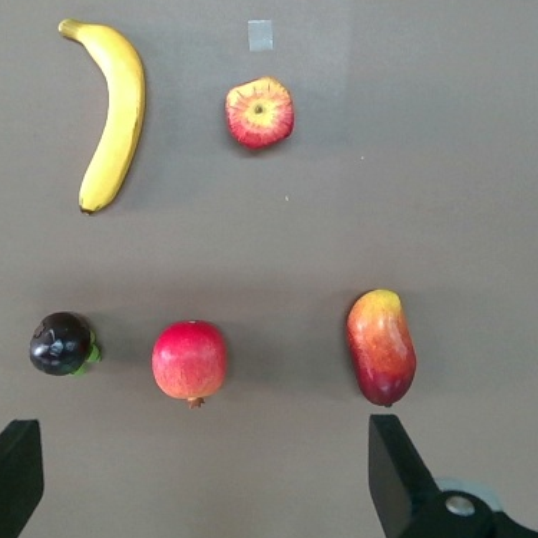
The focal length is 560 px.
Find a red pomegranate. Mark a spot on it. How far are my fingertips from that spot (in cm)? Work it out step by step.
Where the fingertips would meet: at (209, 430), depth: about 16.4 cm
Red pomegranate: at (190, 360), depth: about 53.3 cm
Forward = object depth - fingertip depth = 53.3 - 16.4 = 36.9 cm
Right of the fingertips: about -4.1 cm
Down from the fingertips: about 7.3 cm
Distance = sqrt(forward^2 + right^2 + down^2) = sqrt(36.9^2 + (-4.1)^2 + 7.3^2) = 37.8 cm
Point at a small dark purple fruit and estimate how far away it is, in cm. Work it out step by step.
Position in the image: (62, 343)
Edge pixels: (47, 373), (77, 314)
Span in the image = sqrt((77 - 47)^2 + (373 - 314)^2) = 66 px
Real span: about 6.3 cm
Distance from the camera = focal length * real span / span in the image = 560 * 6.3 / 66 = 53.5 cm
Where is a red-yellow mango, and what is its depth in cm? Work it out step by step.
Position in the image: (383, 346)
Edge pixels: (366, 294), (396, 400)
Span in the image = sqrt((396 - 366)^2 + (400 - 294)^2) = 110 px
Real span: about 11.1 cm
Distance from the camera = focal length * real span / span in the image = 560 * 11.1 / 110 = 56.5 cm
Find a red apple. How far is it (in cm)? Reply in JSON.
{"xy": [260, 112], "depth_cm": 51.3}
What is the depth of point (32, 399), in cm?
60.1
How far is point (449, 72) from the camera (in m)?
0.572
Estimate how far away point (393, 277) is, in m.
0.596
